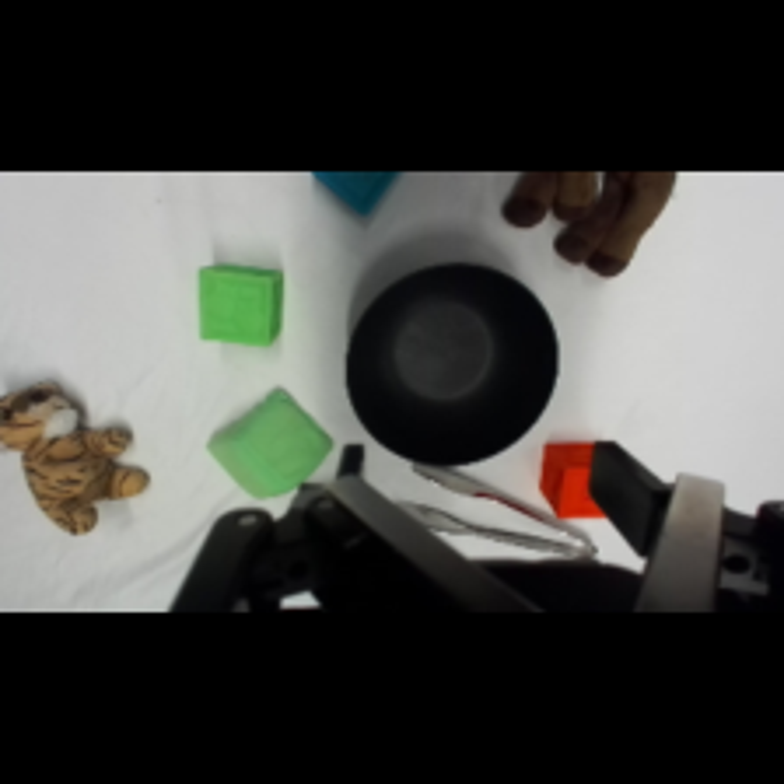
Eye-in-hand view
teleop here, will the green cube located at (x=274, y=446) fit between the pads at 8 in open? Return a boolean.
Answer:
true
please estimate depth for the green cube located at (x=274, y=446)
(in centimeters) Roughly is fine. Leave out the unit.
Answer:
40
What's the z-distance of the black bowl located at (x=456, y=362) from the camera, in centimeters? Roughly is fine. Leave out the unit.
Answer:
41
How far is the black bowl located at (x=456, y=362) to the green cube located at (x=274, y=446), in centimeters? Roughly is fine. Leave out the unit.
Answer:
19
